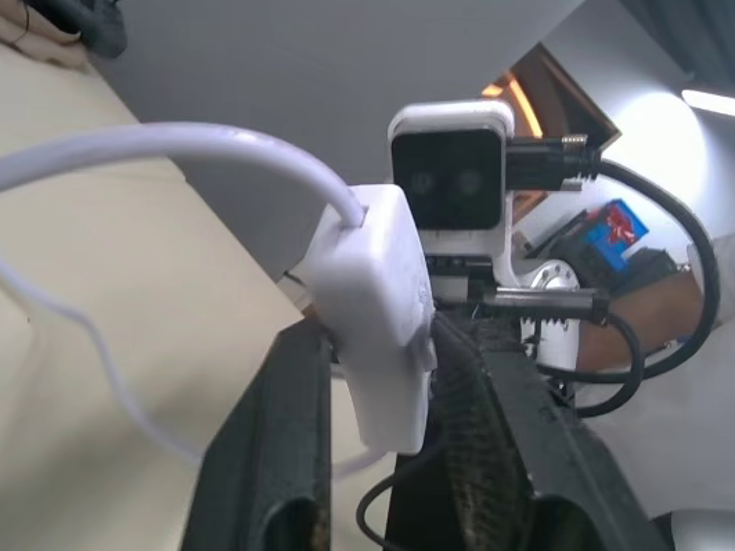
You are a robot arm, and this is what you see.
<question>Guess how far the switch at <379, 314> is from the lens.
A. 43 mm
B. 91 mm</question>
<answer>B</answer>
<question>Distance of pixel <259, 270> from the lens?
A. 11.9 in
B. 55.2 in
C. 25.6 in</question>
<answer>C</answer>
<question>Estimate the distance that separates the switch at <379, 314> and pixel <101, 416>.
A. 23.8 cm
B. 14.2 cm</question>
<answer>A</answer>
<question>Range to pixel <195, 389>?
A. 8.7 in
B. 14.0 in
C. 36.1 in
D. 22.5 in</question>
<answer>B</answer>
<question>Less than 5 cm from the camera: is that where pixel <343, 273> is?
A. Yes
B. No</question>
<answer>B</answer>
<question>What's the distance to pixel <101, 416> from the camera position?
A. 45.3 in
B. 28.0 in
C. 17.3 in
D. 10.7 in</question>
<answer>D</answer>
